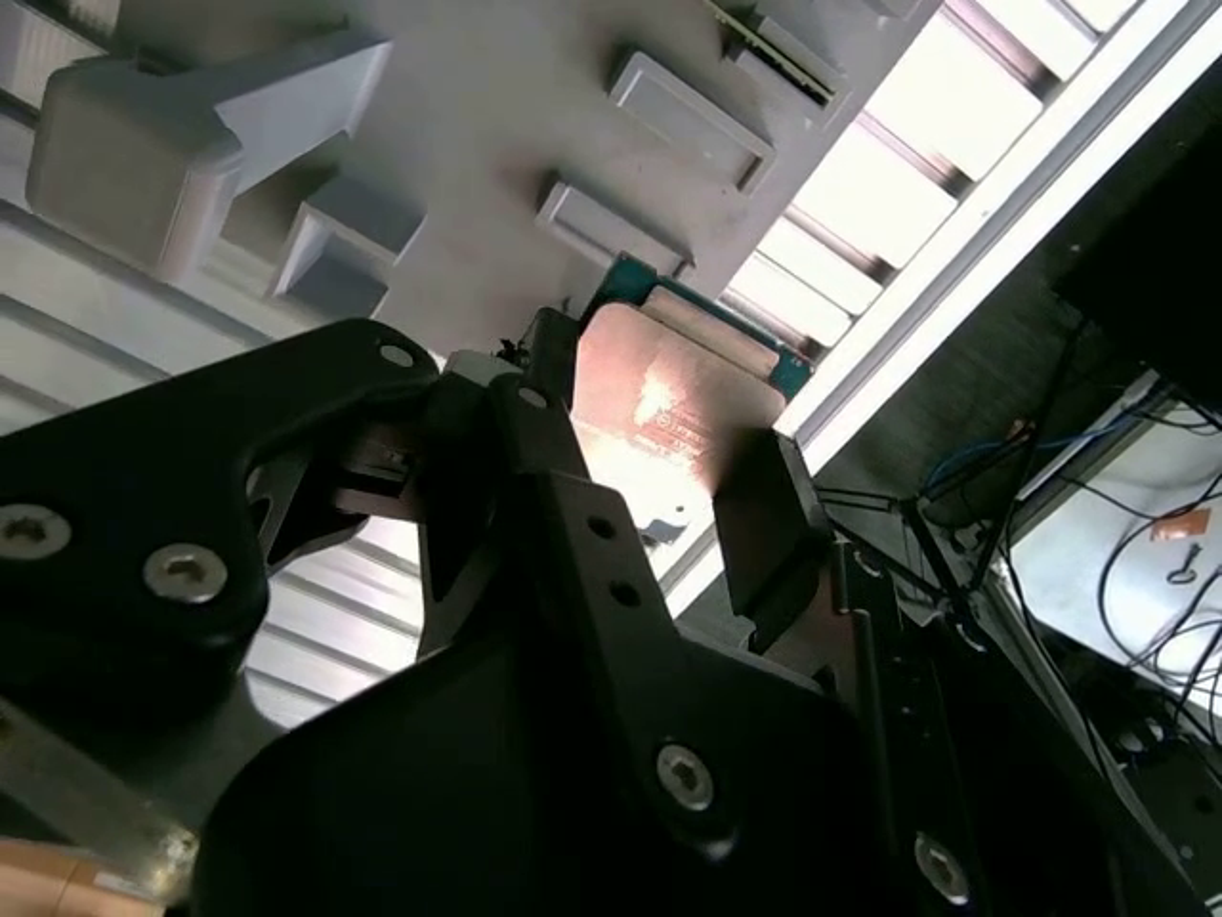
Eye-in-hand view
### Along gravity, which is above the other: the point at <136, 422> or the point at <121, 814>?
The point at <121, 814>.

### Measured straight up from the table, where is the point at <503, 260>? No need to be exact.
0 cm.

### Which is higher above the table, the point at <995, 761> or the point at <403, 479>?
The point at <995, 761>.

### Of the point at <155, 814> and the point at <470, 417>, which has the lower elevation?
The point at <470, 417>.

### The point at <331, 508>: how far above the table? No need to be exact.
19 cm.

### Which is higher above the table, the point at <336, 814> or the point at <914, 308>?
The point at <336, 814>.

